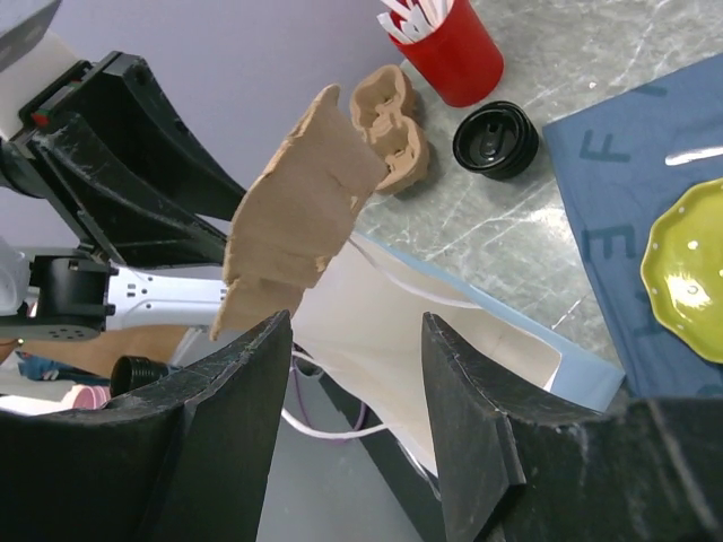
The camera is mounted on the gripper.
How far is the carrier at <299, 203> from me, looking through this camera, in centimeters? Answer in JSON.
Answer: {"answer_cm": 18.9}
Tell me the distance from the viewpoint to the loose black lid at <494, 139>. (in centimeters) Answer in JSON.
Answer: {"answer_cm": 56.0}
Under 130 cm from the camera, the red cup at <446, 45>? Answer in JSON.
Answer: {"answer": true}
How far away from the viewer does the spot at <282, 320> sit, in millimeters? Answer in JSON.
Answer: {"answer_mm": 138}
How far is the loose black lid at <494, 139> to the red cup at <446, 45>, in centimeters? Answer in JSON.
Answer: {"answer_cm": 13.8}
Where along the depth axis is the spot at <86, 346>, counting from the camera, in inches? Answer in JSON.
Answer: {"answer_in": 35.4}
